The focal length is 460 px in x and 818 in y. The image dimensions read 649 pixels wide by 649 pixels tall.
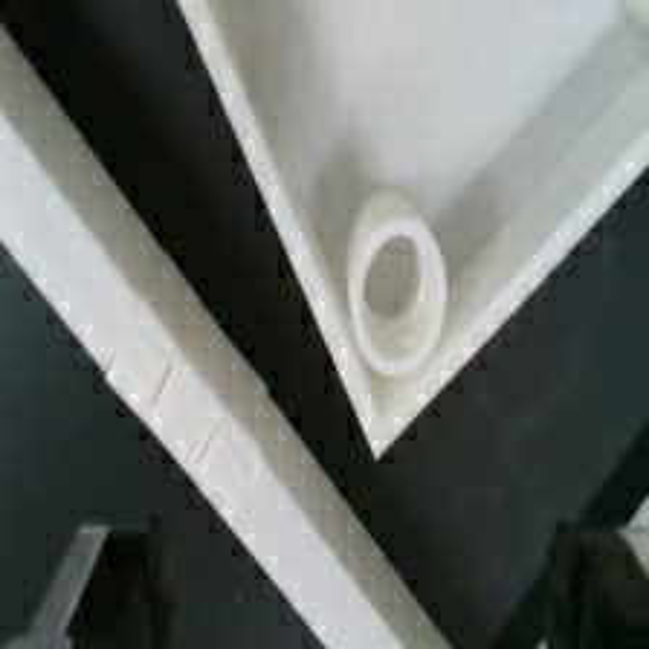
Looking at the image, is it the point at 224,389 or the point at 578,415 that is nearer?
the point at 224,389

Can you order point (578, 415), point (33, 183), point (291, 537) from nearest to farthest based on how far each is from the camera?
point (33, 183) → point (291, 537) → point (578, 415)

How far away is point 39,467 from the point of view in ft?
0.643

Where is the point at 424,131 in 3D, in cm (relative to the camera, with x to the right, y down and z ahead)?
(3.6, -3.9, 17.1)

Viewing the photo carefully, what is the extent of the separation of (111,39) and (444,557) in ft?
0.597

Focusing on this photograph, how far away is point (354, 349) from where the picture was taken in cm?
16.1

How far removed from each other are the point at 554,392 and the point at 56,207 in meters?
0.195

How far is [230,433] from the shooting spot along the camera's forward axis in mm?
166

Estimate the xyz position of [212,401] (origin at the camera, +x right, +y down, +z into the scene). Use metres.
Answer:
(-0.042, 0.016, 0.163)

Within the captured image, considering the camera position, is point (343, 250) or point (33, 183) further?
point (343, 250)

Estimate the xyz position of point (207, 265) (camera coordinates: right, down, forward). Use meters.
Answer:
(-0.048, -0.012, 0.180)

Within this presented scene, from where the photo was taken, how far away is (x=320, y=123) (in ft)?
0.555

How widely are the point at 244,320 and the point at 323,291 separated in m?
0.045

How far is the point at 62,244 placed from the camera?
150mm

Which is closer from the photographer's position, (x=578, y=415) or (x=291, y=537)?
(x=291, y=537)

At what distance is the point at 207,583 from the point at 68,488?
0.064 metres

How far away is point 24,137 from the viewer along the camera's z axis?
0.145 meters

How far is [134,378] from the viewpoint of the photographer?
160mm

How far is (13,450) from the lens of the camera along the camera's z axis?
0.636 ft

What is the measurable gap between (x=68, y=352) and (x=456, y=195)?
159mm

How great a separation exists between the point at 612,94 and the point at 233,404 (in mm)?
156

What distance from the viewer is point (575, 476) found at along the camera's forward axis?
0.675 feet

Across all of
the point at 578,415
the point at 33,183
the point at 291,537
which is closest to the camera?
the point at 33,183
